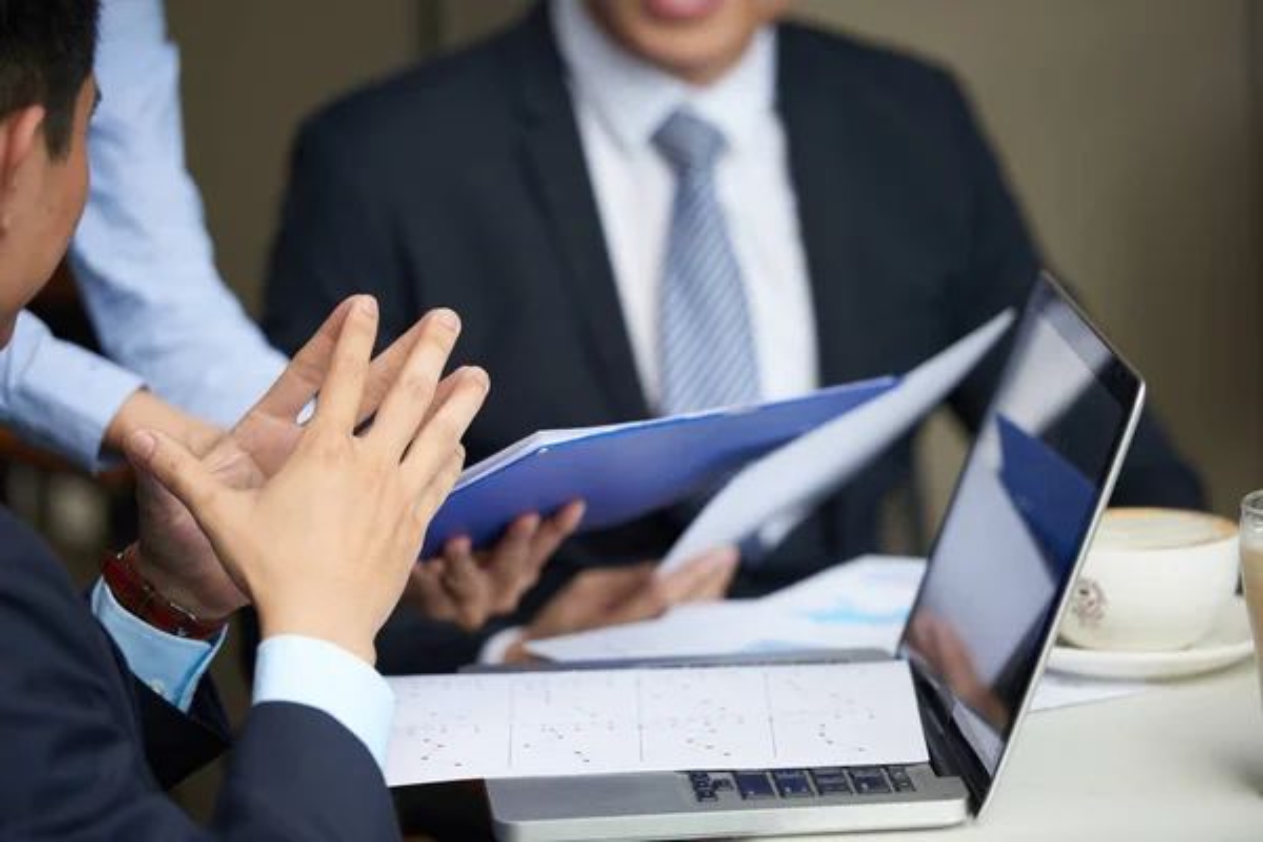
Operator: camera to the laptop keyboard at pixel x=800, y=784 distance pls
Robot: Maybe 146.9 cm.
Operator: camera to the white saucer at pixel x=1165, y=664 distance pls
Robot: Maybe 165.8 cm.
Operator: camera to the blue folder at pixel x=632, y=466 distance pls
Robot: Maybe 171.4 cm.
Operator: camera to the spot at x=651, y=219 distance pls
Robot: Maybe 241.5 cm.
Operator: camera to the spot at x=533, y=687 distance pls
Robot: Maybe 161.0 cm.
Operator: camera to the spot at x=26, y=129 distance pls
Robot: Maybe 137.5 cm.
